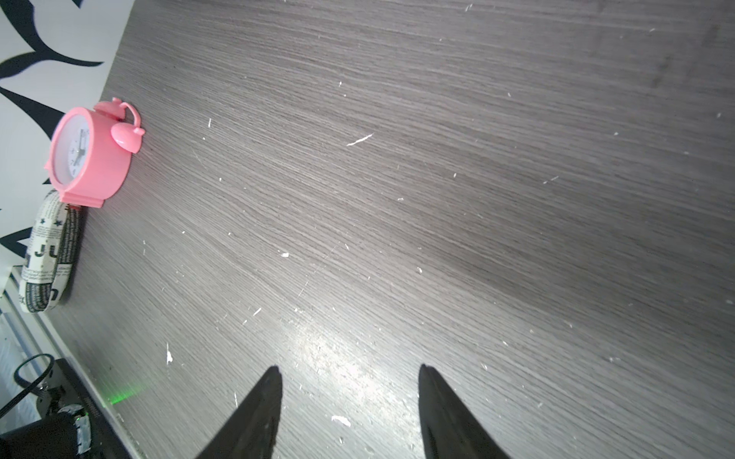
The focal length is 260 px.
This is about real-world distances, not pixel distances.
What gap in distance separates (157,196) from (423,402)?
13.97 inches

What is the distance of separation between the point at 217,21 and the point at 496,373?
1.405 feet

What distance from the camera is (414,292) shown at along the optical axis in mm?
191

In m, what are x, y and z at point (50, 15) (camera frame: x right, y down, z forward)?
(-0.423, -0.287, 0.360)

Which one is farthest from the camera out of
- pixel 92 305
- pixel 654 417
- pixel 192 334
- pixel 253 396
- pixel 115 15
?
pixel 115 15

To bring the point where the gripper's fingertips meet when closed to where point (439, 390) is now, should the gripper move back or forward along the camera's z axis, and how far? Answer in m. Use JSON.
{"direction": "back", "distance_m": 0.018}

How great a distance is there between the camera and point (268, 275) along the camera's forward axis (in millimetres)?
240

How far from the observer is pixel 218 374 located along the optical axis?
0.823ft

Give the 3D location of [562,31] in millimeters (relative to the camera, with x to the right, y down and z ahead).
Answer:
(142, -127, 173)

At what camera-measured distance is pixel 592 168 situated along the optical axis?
16.0cm

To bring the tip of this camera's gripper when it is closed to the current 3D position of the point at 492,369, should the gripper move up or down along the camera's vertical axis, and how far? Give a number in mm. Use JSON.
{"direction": "down", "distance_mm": 34}

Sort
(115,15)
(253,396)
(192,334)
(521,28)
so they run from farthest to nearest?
(115,15)
(192,334)
(521,28)
(253,396)

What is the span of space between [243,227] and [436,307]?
0.631 ft

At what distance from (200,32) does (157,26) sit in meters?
0.091

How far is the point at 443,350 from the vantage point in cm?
18.0

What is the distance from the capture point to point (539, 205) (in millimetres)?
168

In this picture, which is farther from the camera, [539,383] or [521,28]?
[521,28]

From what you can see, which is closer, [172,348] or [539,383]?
[539,383]

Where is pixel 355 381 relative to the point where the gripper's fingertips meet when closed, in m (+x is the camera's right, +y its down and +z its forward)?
(0.003, 0.059, 0.107)

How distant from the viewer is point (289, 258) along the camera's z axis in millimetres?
234

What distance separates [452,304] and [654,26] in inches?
7.92

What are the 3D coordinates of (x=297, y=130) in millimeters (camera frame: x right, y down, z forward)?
(-52, -91, 245)

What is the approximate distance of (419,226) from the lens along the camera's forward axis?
195 mm

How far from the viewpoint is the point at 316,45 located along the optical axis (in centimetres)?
24.7

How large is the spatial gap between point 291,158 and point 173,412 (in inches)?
10.74

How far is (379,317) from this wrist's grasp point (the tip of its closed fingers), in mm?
108
